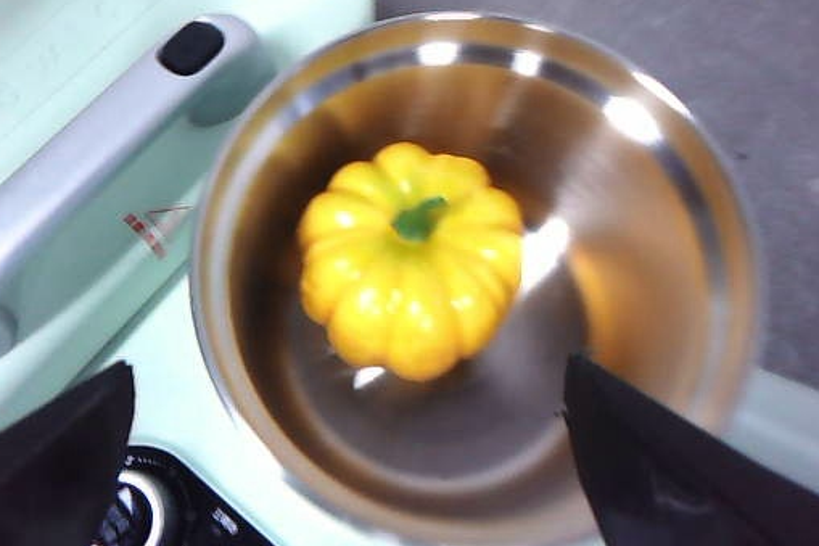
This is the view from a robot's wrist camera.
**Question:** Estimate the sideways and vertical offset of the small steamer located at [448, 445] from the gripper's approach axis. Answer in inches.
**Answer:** 1.3 in right, 3.7 in down.

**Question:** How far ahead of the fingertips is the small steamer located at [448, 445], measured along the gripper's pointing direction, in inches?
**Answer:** ~3.9 in.

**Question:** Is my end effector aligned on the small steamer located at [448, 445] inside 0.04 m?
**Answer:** Nope.

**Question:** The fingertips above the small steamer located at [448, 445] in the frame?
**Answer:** Yep.

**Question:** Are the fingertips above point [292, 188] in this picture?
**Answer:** Nope.

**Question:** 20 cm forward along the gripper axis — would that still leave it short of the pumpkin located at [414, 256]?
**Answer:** Nope.

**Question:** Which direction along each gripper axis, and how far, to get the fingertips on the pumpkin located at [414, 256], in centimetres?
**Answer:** 2.1 cm right, 2.8 cm down, 10.9 cm forward.

